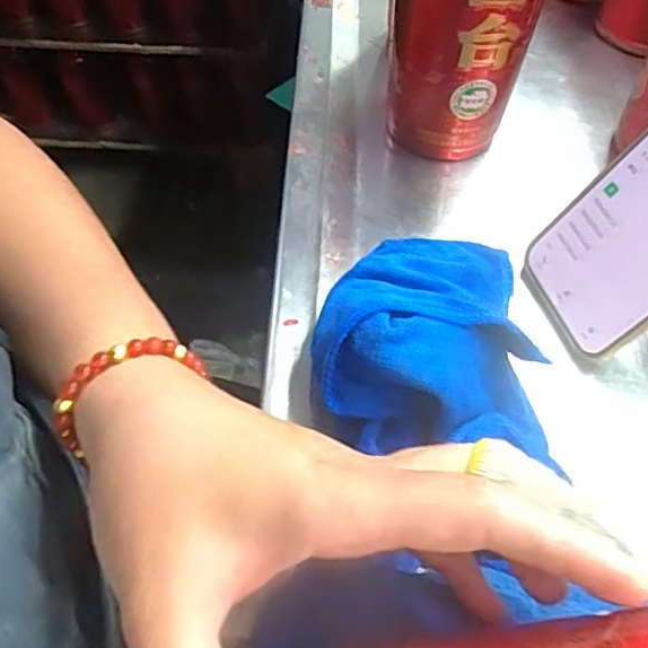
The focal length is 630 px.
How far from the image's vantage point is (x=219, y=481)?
18.2 cm

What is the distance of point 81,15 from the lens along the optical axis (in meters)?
1.042

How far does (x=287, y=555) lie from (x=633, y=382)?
221 mm

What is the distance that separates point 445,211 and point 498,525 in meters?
0.238

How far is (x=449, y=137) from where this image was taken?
376mm

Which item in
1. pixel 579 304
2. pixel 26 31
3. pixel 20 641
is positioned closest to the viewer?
pixel 20 641

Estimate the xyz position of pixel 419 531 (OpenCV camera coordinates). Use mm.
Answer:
(26, 53, 172)

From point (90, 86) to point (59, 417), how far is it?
3.597 ft

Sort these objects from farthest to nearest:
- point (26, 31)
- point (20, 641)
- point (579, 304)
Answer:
point (26, 31)
point (579, 304)
point (20, 641)

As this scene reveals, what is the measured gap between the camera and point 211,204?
50.11 inches

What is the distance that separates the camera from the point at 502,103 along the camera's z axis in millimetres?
361

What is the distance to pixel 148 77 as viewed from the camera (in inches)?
44.22

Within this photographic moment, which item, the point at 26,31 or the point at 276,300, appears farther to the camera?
the point at 26,31

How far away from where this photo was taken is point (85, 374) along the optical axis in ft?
0.705

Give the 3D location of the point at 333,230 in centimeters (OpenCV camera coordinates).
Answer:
(0.7, -5.5, 35.8)

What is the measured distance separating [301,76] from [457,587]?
349mm

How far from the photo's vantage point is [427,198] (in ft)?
1.248

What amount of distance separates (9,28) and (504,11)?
1054 mm

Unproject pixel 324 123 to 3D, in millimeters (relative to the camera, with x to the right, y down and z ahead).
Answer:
(2, -134, 406)

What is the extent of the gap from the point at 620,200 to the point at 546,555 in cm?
19.9

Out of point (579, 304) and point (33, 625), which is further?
point (579, 304)

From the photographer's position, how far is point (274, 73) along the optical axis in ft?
3.509

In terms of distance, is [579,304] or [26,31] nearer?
[579,304]
